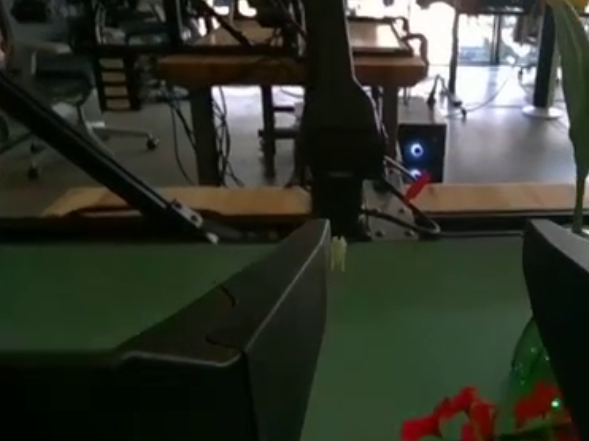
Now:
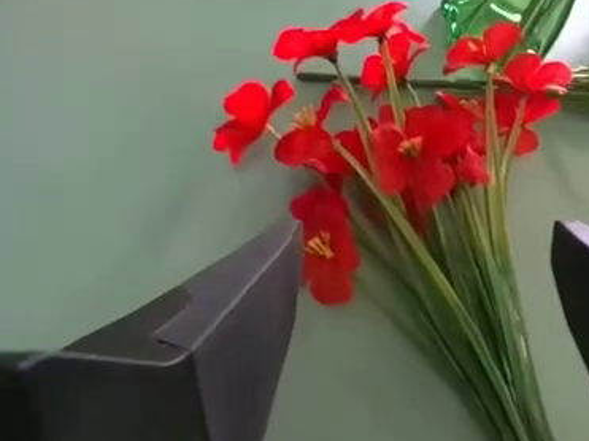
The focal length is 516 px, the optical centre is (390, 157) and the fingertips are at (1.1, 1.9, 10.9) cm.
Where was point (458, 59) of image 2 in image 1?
[523, 413]
